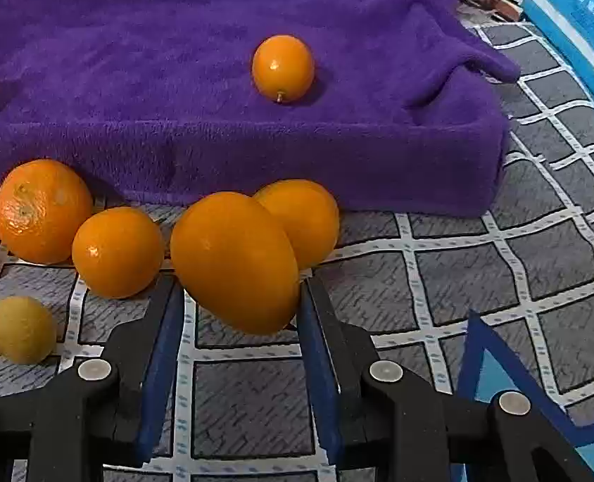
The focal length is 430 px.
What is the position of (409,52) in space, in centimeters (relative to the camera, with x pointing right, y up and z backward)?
(6.6, 10.4, -22.4)

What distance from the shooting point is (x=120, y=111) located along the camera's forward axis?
0.669ft

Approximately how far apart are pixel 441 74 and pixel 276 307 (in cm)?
14.9

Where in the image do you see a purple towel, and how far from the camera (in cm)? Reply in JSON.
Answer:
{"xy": [162, 38], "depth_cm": 25.0}

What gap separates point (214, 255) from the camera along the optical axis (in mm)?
104

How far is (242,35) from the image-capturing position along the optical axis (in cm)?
25.4

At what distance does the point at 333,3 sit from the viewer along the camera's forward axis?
265mm

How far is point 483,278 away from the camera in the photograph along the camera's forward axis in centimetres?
15.9

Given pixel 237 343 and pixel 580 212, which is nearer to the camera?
pixel 237 343

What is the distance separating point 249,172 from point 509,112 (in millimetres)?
170

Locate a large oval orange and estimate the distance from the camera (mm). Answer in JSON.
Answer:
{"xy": [236, 263], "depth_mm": 104}

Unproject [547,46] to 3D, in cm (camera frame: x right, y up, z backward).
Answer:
(19.0, 13.3, -25.8)

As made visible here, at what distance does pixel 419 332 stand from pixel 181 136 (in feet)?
0.367

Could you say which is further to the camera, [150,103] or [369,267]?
[150,103]

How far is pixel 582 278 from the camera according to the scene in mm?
153

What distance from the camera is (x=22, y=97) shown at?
8.23 inches

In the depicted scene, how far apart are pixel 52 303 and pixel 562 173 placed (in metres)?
0.242

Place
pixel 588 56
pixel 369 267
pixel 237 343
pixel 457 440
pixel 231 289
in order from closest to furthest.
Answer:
pixel 457 440
pixel 231 289
pixel 237 343
pixel 369 267
pixel 588 56

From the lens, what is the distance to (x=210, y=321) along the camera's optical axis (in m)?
0.148
